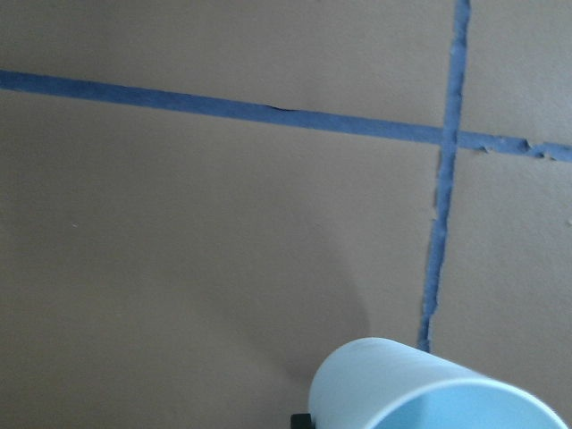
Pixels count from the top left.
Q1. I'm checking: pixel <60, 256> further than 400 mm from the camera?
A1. No.

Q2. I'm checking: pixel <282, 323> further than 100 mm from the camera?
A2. Yes.

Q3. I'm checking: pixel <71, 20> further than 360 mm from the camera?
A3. No.

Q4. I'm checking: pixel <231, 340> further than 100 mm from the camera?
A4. Yes.

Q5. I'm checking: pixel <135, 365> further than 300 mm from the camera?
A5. No.

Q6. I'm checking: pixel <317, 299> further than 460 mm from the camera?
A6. No.

